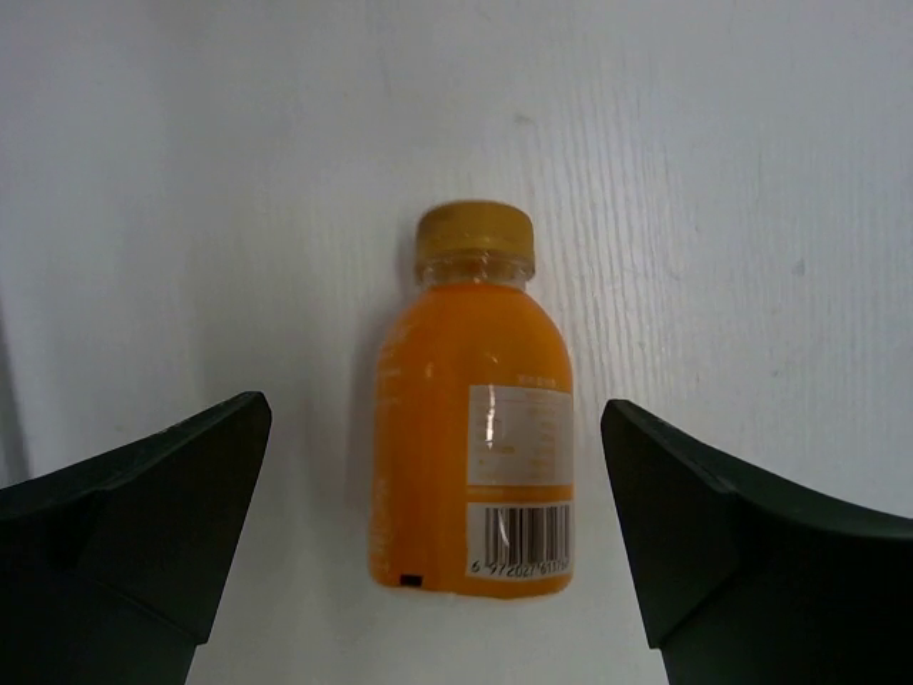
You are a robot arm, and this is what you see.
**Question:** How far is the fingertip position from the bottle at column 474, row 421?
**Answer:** About 0.4 in

